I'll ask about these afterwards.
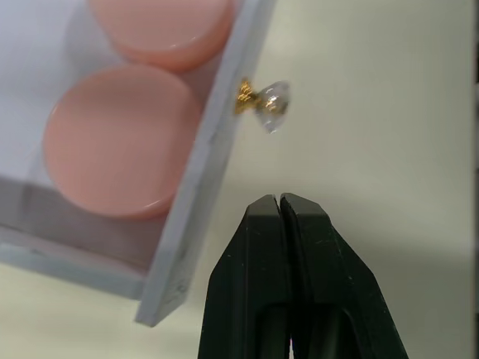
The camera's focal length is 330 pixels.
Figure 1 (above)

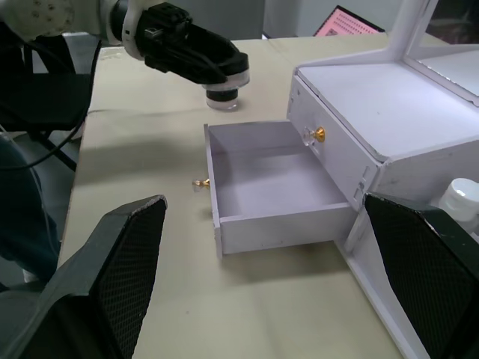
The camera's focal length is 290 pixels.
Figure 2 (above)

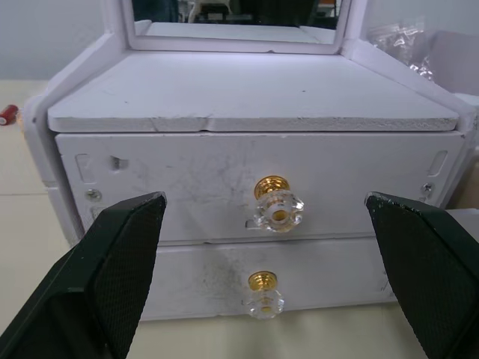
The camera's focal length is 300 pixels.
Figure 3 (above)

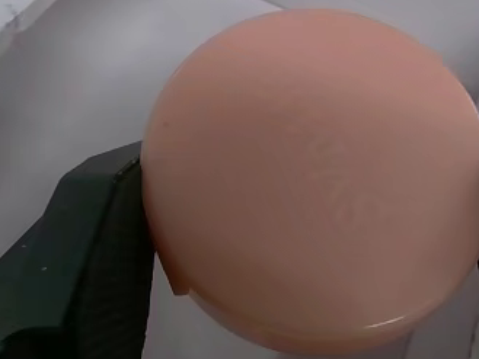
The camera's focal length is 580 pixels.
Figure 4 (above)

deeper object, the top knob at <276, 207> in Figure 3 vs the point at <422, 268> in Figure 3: the top knob at <276, 207> in Figure 3
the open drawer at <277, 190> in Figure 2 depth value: 33 centimeters
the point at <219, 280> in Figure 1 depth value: 6 centimeters
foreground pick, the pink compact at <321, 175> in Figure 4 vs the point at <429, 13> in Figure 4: the pink compact at <321, 175> in Figure 4
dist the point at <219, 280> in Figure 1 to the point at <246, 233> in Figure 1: 1 centimeter
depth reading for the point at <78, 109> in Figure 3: 10 centimeters
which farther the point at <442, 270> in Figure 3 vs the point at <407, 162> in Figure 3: the point at <407, 162> in Figure 3
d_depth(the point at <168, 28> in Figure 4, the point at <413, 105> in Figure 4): 9 centimeters
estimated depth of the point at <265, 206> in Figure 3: 11 centimeters
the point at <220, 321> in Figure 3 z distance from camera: 16 centimeters
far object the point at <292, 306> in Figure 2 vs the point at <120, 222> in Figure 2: the point at <292, 306> in Figure 2
